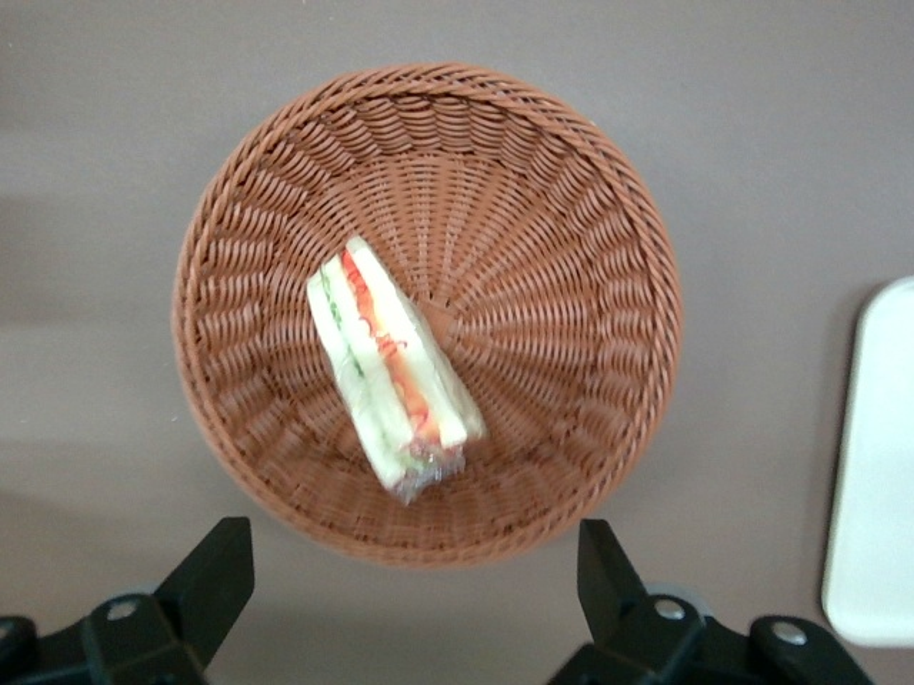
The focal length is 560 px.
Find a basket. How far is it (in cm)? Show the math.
Pixel: (571, 214)
Edges: (178, 350), (677, 281)
Size in pixels = sqrt((677 - 178)^2 + (350 - 281)^2) = 504 px
Physical size: about 29.0 cm
Distance = focal length * physical size / size in pixels = 560 * 29.0 / 504 = 32.2 cm
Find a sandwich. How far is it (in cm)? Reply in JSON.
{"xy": [389, 370], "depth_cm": 27.8}
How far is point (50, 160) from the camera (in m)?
0.354
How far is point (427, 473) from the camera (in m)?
0.261
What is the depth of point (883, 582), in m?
0.404
